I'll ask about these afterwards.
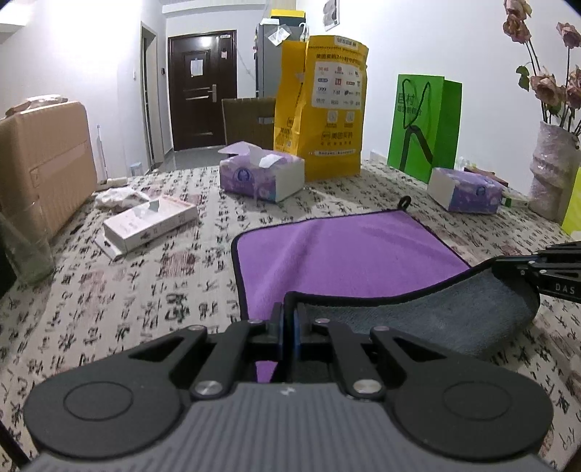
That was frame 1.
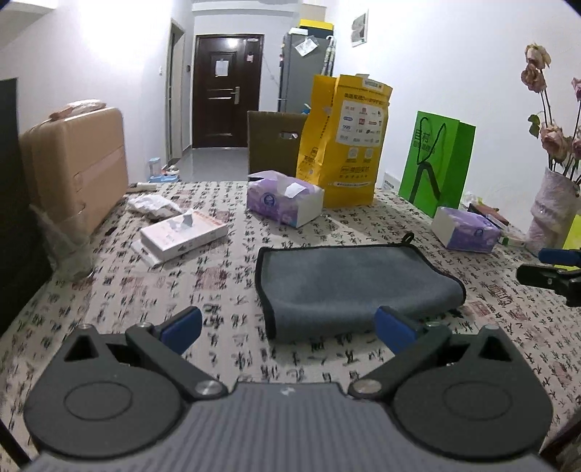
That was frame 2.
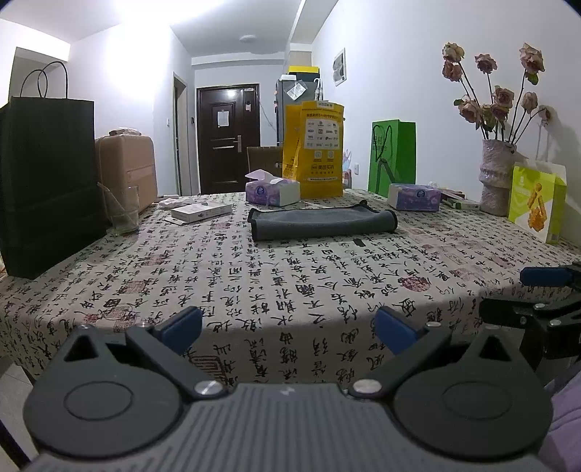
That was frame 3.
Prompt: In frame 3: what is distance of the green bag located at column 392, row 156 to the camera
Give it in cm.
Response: ~83.7 cm.

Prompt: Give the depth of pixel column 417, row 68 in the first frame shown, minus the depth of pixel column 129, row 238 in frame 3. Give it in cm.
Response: 50.6 cm.

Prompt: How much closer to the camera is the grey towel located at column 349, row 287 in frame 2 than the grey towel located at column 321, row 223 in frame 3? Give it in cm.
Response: 14.1 cm.

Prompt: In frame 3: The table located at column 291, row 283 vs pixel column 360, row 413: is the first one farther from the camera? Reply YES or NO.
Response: YES.

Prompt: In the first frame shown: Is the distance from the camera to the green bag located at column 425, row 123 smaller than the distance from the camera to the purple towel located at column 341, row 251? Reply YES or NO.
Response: NO.

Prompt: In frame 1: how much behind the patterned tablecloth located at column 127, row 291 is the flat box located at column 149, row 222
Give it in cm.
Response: ~9.3 cm.

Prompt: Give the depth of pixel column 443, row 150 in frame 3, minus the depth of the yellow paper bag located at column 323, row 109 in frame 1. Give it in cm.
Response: 60.9 cm.

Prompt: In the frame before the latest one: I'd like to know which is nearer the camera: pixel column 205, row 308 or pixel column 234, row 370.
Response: Pixel column 234, row 370.

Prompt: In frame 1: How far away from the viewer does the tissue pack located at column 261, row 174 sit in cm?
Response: ~44.2 cm.

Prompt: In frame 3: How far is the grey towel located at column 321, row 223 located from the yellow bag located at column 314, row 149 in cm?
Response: ~37.7 cm.

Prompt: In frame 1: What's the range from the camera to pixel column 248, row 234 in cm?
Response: ~36.3 cm.

